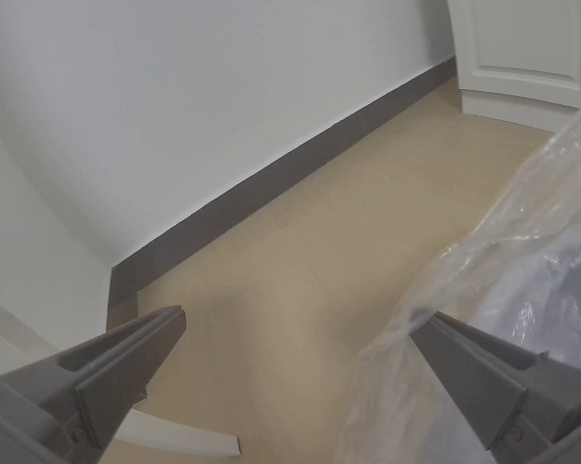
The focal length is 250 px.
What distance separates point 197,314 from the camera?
1.547ft

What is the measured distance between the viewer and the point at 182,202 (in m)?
0.540

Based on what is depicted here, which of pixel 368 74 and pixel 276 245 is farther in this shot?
pixel 368 74

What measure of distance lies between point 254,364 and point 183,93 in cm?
51.1

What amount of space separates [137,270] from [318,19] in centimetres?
76.8

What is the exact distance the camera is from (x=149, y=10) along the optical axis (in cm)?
31.0

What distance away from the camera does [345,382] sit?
0.303m

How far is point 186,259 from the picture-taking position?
60.3 centimetres

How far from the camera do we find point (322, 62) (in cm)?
54.3

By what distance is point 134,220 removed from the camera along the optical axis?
0.500 metres

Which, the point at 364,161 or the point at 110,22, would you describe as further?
the point at 364,161

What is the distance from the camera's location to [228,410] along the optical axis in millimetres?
321

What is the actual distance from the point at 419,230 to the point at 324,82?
44.6 cm

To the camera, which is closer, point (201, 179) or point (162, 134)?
point (162, 134)

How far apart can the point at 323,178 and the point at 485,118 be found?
0.536 meters

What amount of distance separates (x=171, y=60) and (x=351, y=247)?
50.8cm

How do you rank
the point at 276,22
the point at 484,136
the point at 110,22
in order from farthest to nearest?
1. the point at 484,136
2. the point at 276,22
3. the point at 110,22

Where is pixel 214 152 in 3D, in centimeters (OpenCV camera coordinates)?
(-17.2, -17.5, 52.3)

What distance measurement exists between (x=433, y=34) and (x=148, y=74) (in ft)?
3.290

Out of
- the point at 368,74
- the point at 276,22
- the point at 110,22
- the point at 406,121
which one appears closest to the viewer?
the point at 110,22

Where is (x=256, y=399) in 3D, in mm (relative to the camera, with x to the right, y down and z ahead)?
(-47, 240, 324)

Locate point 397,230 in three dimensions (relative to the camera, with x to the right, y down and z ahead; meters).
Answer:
(0.199, 0.001, 0.444)

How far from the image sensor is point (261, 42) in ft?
1.470
